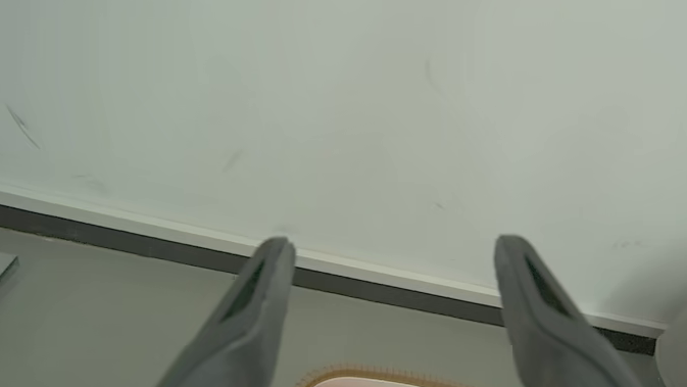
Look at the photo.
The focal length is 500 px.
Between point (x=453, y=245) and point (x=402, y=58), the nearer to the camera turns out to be point (x=402, y=58).
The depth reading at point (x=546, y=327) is 77 millimeters.
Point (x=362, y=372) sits 479 millimeters from the camera.
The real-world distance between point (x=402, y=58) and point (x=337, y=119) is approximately 109 millimeters.
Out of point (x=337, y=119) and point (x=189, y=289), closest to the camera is point (x=337, y=119).
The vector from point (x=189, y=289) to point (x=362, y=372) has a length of 334 millimeters.
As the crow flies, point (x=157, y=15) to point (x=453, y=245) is 474 millimeters.
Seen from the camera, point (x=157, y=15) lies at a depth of 566 millimeters.
